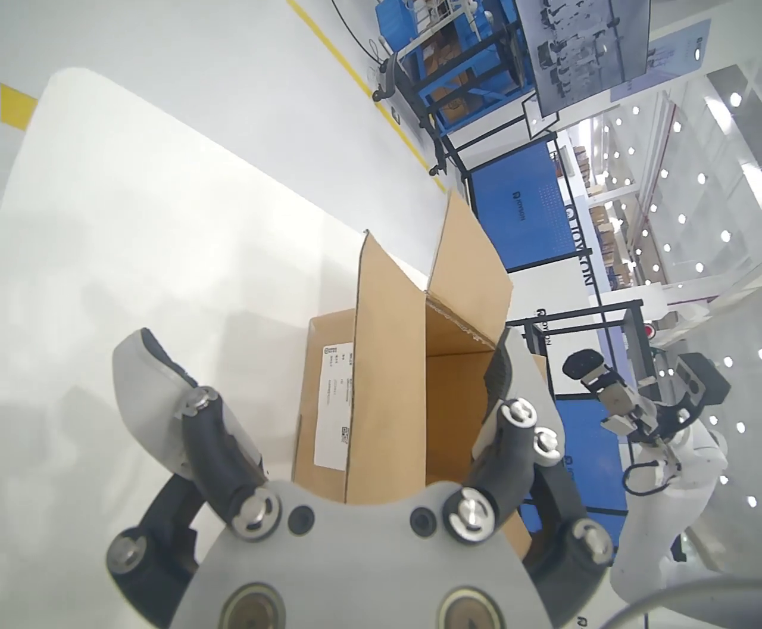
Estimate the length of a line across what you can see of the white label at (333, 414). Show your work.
True span ~ 12.7 cm
Endpoints: (329, 468), (339, 344)
Apparent span = sqrt((339 - 329)**2 + (468 - 344)**2) = 124 px
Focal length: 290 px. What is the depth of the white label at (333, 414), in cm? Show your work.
Depth = focal length * true span / apparent span = 290 * 12.7 / 124 = 29.7 cm
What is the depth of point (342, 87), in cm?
172.5
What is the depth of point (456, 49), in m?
2.54
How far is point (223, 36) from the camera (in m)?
1.06
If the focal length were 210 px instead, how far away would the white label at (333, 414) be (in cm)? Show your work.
Depth = focal length * true span / apparent span = 210 * 12.7 / 124 = 21.5 cm
